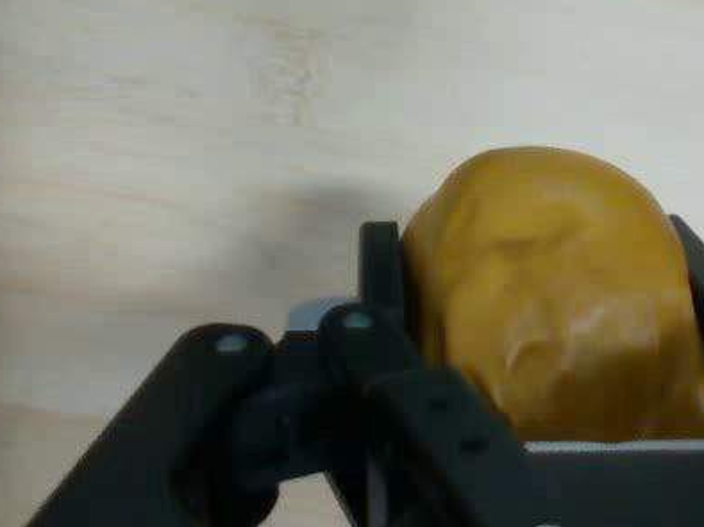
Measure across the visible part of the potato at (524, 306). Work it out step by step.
True size ≈ 4.0 cm
Edge pixels: (418, 323), (688, 280)
Apparent size = √((688 − 418)² + (323 − 280)²) = 273 px
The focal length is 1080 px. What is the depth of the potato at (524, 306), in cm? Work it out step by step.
Distance = focal length × true size / apparent size = 1080 × 4.0 / 273 = 15.8 cm
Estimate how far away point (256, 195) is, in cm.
23.9
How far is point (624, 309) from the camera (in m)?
0.153
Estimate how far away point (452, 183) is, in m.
0.176
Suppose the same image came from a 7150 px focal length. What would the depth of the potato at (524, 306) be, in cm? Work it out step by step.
Distance = focal length × true size / apparent size = 7150 × 4.0 / 273 = 104.8 cm
